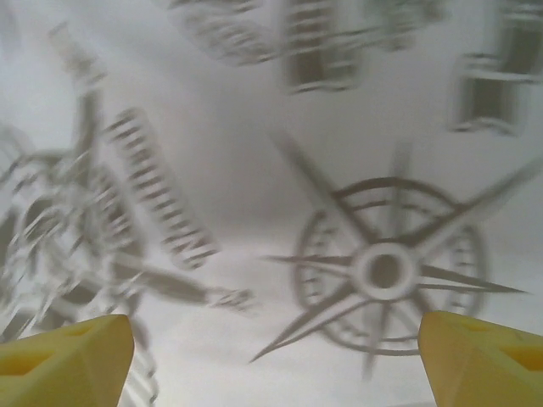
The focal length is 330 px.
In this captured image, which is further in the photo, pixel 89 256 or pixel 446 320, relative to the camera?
pixel 89 256

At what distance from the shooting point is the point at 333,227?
0.417 feet

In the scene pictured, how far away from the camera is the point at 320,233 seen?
0.128 m

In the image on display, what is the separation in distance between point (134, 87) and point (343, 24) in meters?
0.082

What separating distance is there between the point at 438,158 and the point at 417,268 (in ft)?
0.137

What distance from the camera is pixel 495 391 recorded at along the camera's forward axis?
64 millimetres

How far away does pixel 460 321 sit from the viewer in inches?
3.21

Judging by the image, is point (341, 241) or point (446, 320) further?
point (341, 241)

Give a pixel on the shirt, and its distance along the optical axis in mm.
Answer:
(255, 213), 131 mm

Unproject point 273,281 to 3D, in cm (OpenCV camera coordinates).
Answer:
(0.0, 3.1, 13.4)

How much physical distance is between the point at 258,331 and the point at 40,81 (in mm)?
136

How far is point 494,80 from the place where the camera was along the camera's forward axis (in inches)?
4.35

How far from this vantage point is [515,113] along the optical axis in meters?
0.111

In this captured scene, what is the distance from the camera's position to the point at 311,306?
134 millimetres

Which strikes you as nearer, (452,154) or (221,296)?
(452,154)

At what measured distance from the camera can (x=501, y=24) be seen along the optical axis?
0.353ft

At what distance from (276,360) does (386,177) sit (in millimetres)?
88

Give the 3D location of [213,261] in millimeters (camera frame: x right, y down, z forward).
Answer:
(-24, 24, 136)
